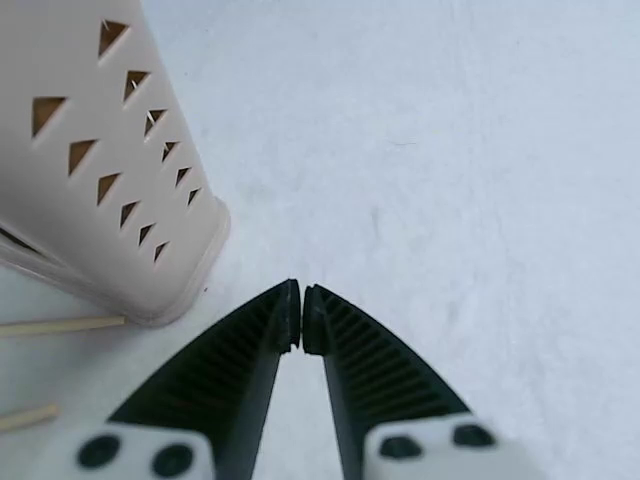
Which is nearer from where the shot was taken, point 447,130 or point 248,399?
point 248,399

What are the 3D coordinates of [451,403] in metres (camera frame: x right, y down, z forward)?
(0.024, 0.032, 0.087)

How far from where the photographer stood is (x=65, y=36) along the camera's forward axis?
102 millimetres

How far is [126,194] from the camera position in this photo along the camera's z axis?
14.1cm

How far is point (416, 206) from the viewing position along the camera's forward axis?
9.56 inches

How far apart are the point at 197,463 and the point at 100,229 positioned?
91mm

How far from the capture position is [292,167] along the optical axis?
0.254 metres

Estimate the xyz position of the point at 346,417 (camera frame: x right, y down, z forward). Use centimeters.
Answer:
(0.3, 3.4, 8.6)

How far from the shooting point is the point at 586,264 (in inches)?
8.96

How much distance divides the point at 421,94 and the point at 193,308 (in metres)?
0.184

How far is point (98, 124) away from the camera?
0.122 metres

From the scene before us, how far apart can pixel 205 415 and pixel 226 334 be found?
2.9cm

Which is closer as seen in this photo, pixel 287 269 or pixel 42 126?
pixel 42 126

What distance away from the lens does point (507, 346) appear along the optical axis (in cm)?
20.9

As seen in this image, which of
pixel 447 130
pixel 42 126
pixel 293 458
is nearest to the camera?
pixel 42 126

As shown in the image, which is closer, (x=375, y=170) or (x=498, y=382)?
(x=498, y=382)

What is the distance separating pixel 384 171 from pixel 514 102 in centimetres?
9.6

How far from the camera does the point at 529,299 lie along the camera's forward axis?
22.0 centimetres

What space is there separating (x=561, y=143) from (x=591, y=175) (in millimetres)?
25

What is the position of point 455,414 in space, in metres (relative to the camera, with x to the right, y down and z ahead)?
(0.023, 0.032, 0.084)

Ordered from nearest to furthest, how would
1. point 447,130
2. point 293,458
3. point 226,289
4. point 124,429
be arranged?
point 124,429, point 293,458, point 226,289, point 447,130

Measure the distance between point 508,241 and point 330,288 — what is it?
9.6cm

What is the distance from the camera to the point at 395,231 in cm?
23.6
